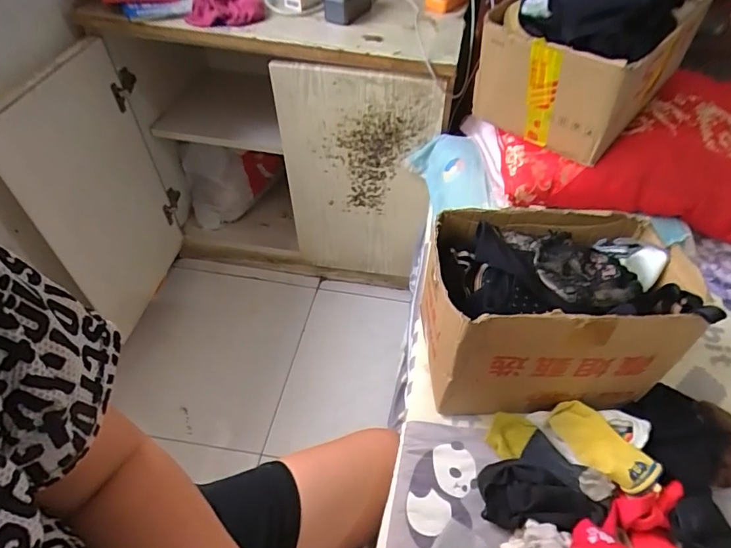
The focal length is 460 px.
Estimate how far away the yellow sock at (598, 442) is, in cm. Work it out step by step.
Edges: (555, 406), (653, 489)
Actual size ~ 16.4 cm
Size in the image = sqrt((653 - 555)**2 + (489 - 406)**2) = 128 px
Distance = focal length * actual size / size in the image = 460 * 16.4 / 128 = 58.9 cm
